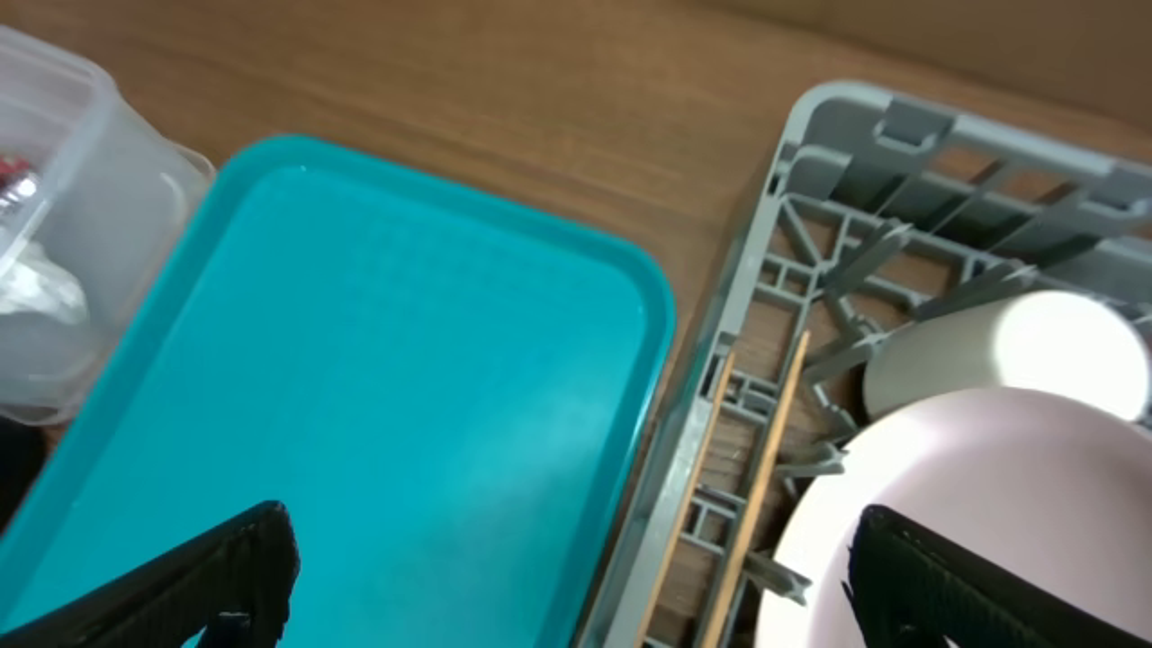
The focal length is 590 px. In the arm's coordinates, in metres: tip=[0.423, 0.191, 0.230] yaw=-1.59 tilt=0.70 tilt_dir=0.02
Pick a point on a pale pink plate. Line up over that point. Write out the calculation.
Pale pink plate: at (1010, 467)
Going straight down, the gripper lands at: (585, 501)
Error right in the image ≈ 0.169 m
Error up in the image ≈ 0.015 m
Image right, in the arm's axes = (cos(yaw), sin(yaw)) = (cos(-1.59), sin(-1.59)) = (-0.019, -1.000)
Image up, in the arm's axes = (-sin(yaw), cos(yaw)) = (1.000, -0.019)
Move = error right × image right + error up × image up = 0.169 × (-0.019, -1.000) + 0.015 × (1.000, -0.019) = (0.012, -0.169) m
New position = tip + move = (0.423, 0.191) + (0.012, -0.169) = (0.435, 0.022) m
Length of the move = √(0.012² + (-0.169)²) = 0.169 m
Lined up before the move (within 0.02 m)? 0.169 ≥ 0.02, so no
